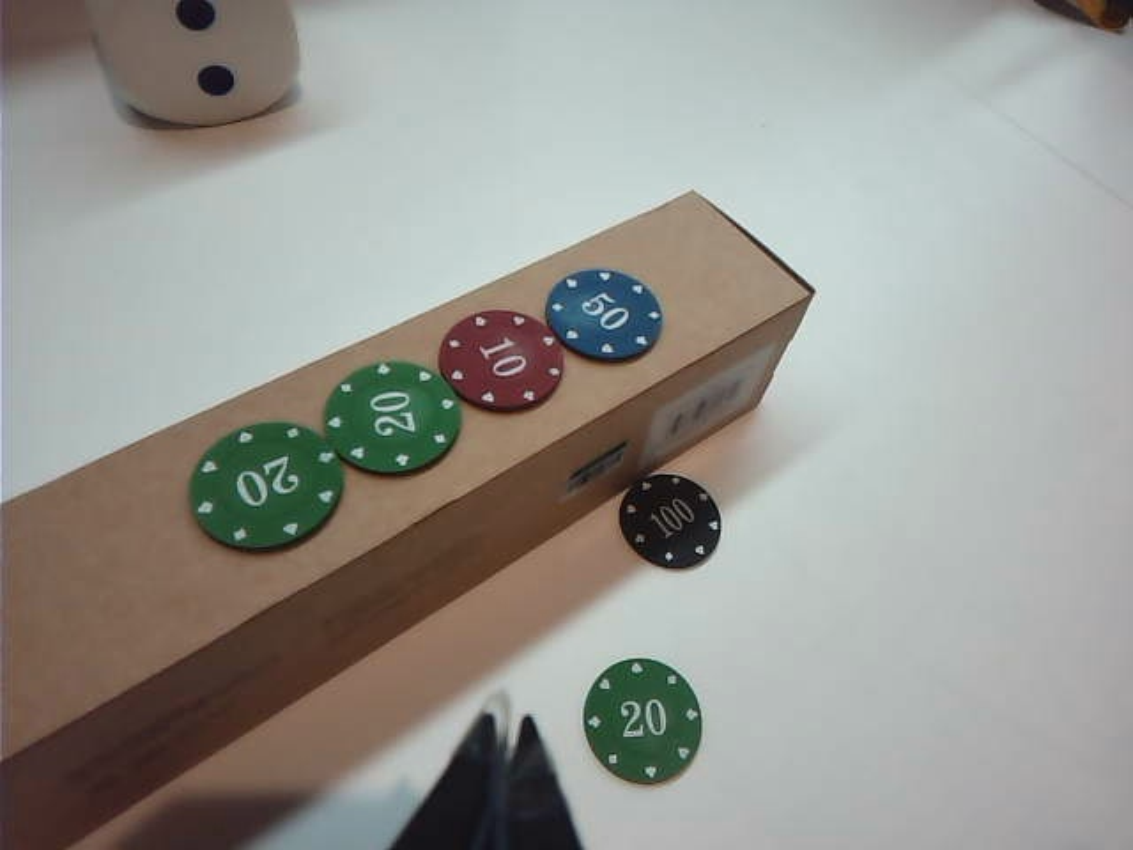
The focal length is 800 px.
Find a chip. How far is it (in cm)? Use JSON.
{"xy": [671, 521], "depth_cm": 30.3}
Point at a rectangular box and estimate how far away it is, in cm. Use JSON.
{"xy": [107, 604], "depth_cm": 19.6}
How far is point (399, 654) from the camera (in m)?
0.265
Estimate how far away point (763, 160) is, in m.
0.432
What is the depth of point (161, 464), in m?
0.219
